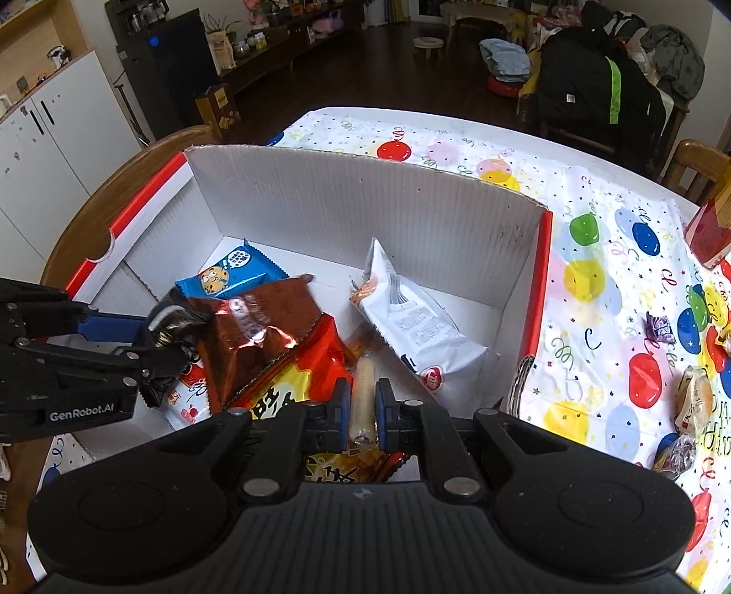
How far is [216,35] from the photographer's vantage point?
1608 mm

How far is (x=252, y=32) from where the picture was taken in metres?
2.057

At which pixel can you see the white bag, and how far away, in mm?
[420,328], 210 mm

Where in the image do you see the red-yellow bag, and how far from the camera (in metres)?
(293,378), 0.176 metres

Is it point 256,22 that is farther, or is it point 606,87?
point 256,22

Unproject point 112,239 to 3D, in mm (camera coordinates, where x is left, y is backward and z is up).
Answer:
(184, -199, 49)

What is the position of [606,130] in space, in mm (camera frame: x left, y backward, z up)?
(-1236, -1231, 886)

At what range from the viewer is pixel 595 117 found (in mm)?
1202

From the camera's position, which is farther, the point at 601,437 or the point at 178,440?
the point at 601,437

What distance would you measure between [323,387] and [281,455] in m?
0.105

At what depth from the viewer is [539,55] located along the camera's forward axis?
149.9 centimetres

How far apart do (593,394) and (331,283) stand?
0.753 feet

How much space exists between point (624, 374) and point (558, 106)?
1633 millimetres

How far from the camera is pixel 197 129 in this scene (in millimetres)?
468

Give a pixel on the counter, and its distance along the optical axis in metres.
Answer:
(607, 293), 0.252 metres

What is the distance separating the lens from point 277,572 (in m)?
0.037

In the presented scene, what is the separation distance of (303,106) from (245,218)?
211.6 centimetres

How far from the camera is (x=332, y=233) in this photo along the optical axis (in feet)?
0.861

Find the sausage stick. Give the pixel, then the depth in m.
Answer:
(362, 388), 0.124 m

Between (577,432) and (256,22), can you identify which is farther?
(256,22)

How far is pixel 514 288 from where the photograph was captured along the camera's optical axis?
0.227 meters
